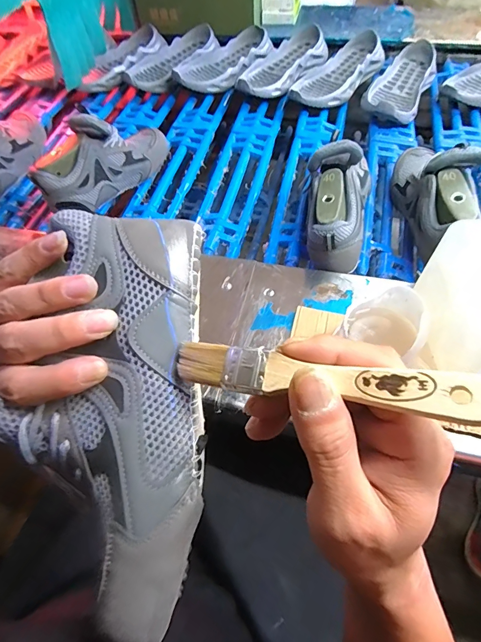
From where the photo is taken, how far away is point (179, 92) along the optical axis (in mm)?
933

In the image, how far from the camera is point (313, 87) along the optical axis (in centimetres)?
85.8

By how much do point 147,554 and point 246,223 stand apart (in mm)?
554

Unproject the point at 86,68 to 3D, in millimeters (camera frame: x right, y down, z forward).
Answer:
(-375, -614, 904)

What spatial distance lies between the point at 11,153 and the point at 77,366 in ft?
2.377

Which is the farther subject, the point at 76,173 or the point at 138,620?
the point at 76,173

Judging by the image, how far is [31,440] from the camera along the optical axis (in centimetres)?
22.7

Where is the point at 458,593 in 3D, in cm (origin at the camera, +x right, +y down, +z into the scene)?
(50.4, 62.8, 85.7)

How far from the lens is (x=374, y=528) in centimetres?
16.5

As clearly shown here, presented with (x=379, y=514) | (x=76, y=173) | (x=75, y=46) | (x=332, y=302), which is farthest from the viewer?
(x=75, y=46)

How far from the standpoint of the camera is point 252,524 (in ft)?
1.695

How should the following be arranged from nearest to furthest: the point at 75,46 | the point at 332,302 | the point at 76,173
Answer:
the point at 332,302 → the point at 76,173 → the point at 75,46

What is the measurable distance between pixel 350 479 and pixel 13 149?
0.865m

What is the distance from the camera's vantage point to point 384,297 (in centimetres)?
43.0

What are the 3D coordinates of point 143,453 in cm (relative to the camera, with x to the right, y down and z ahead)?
(-5.6, 7.7, 21.5)

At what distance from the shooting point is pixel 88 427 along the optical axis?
22.4cm

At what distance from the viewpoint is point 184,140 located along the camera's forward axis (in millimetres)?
795

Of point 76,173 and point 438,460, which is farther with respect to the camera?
point 76,173

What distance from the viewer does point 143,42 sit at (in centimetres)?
98.0

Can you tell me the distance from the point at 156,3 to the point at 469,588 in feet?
5.416

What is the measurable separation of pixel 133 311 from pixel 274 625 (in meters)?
0.403

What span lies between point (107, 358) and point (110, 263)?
0.060 metres
